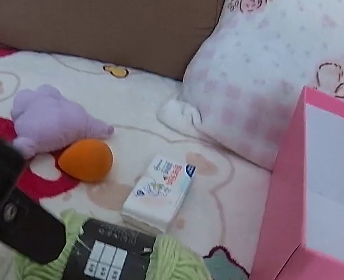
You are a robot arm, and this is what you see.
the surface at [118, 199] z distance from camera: 30.9 centimeters
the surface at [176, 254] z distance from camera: 18.7 centimeters
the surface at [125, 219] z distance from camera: 28.5 centimeters
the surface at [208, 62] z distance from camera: 39.4 centimeters
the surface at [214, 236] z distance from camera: 28.9 centimeters
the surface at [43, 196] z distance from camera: 29.4 centimeters
